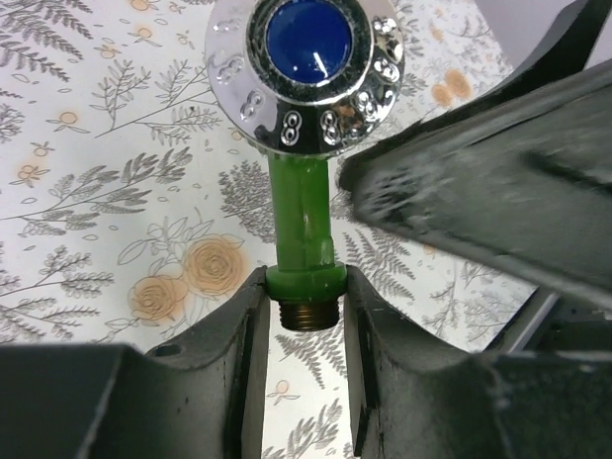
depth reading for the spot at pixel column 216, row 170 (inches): 10.8
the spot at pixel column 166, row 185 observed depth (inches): 10.0
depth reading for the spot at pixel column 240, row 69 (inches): 3.9
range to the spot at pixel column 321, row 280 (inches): 4.7
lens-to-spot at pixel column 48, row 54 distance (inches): 9.6
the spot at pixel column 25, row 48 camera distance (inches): 9.4
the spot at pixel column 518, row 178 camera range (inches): 3.1
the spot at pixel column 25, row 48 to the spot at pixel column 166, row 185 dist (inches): 4.6
